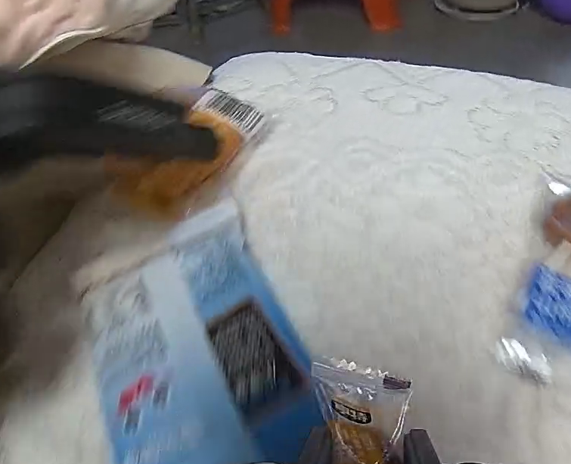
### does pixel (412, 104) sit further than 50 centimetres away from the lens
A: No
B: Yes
A

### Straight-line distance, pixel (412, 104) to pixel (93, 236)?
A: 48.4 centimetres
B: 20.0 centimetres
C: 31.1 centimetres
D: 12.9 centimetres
B

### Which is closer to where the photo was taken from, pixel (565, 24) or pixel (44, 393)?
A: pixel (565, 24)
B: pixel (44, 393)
B

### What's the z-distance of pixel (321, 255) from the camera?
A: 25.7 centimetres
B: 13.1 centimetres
A

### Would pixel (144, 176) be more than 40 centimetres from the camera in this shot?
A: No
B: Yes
A

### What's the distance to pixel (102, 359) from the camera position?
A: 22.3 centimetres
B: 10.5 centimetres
A

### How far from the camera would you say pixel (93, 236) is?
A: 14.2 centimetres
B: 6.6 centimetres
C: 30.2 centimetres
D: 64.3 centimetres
C

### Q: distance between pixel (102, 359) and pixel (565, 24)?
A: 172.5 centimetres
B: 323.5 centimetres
A

